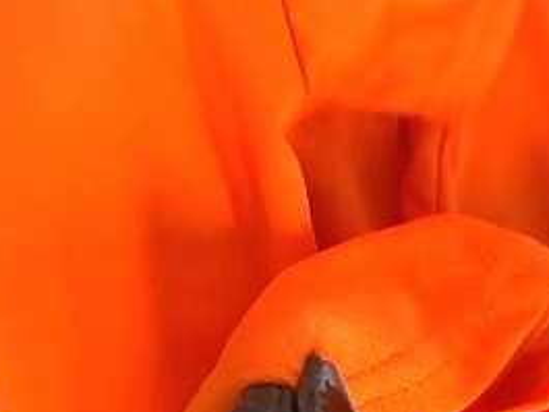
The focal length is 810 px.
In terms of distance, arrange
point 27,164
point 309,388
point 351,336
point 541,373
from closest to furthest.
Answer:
point 309,388
point 351,336
point 541,373
point 27,164

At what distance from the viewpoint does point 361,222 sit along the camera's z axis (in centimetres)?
22.6

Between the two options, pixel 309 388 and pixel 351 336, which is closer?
pixel 309 388

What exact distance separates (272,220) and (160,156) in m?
0.032

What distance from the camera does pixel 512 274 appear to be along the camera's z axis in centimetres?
17.2

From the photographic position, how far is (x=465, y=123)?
0.765 feet

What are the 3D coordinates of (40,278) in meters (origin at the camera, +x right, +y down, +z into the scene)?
(-0.055, 0.017, 0.192)

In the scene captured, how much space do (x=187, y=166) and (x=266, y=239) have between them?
0.089 ft

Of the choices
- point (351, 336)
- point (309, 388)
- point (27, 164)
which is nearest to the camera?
point (309, 388)

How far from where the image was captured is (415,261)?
0.170 meters

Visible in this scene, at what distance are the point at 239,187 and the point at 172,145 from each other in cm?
2.0

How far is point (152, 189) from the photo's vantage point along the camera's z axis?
0.663ft

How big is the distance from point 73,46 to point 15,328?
67 mm

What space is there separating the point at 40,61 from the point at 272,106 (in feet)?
0.182

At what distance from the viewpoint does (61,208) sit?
0.633 ft

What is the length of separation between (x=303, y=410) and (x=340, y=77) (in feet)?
0.369

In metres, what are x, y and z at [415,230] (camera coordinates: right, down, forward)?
(0.031, 0.006, 0.179)

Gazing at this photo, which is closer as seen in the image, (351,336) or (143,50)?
(351,336)

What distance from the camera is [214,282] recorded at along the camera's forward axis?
0.208 metres

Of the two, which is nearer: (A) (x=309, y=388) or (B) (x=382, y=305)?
(A) (x=309, y=388)

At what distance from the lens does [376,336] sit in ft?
0.498

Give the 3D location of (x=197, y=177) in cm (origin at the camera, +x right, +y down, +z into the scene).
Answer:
(-1.9, -0.7, 20.6)

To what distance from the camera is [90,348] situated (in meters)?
0.197
